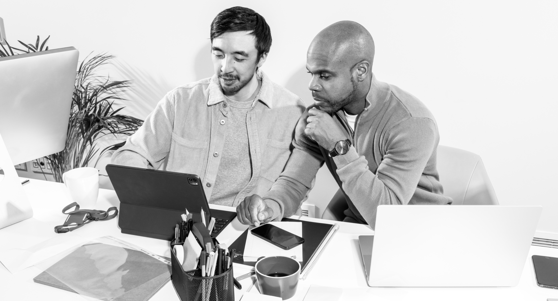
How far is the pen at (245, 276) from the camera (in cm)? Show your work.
Edge pixels: (236, 279), (255, 272)
Real size parallel to the image plane ≈ 5.1 cm
Size in pixels = √((255 - 236)² + (279 - 272)²) = 20 px
Focal length ≈ 410 px
Depth = focal length · real size / size in pixels = 410 · 5.1 / 20 = 104.5 cm
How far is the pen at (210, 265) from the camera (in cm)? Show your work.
Edge pixels: (212, 251), (207, 276)
Real size parallel to the image plane ≈ 5.4 cm
Size in pixels = √((212 - 207)² + (276 - 251)²) = 25 px
Depth = focal length · real size / size in pixels = 410 · 5.4 / 25 = 88.6 cm
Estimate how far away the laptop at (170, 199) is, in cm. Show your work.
Edge pixels: (118, 199), (235, 214)
Real size parallel to the image plane ≈ 33.5 cm
Size in pixels = √((235 - 118)² + (214 - 199)²) = 118 px
Depth = focal length · real size / size in pixels = 410 · 33.5 / 118 = 116.4 cm
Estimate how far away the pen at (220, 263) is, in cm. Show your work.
Edge pixels: (221, 248), (219, 274)
Real size parallel to the image plane ≈ 5.7 cm
Size in pixels = √((221 - 219)² + (274 - 248)²) = 26 px
Depth = focal length · real size / size in pixels = 410 · 5.7 / 26 = 89.9 cm
